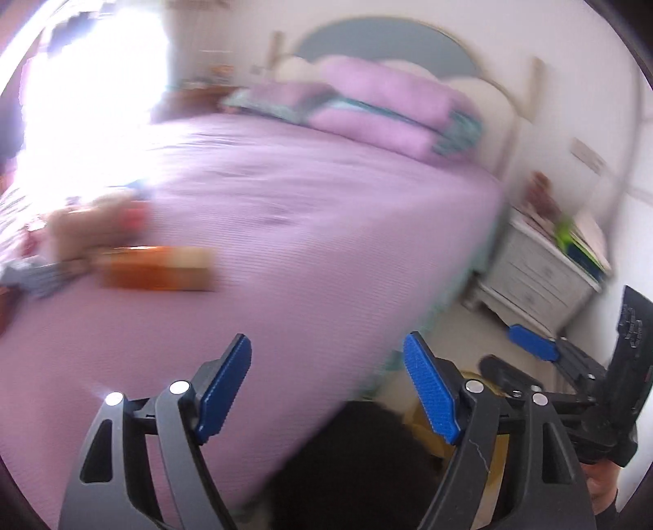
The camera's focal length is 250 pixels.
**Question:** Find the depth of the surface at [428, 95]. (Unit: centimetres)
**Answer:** Close to 59.6 cm.

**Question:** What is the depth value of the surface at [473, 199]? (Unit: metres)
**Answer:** I'd estimate 0.576 m.

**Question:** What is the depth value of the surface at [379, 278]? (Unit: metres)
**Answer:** Maybe 0.263 m.

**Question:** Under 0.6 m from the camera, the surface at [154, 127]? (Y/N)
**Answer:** N

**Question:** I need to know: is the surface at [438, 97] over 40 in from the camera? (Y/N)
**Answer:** N

